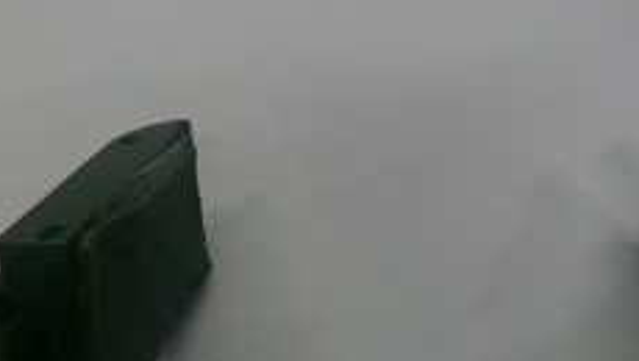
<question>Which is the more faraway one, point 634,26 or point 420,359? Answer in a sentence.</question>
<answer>Point 634,26 sits farther back.</answer>
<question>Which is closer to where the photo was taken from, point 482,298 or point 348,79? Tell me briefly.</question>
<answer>point 482,298</answer>
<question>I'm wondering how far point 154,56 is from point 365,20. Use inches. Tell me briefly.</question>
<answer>Looks like 1.8 inches.</answer>
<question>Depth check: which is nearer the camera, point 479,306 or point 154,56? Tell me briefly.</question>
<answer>Should be point 479,306.</answer>
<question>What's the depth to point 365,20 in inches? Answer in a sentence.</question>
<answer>Point 365,20 sits about 5.4 inches away.</answer>
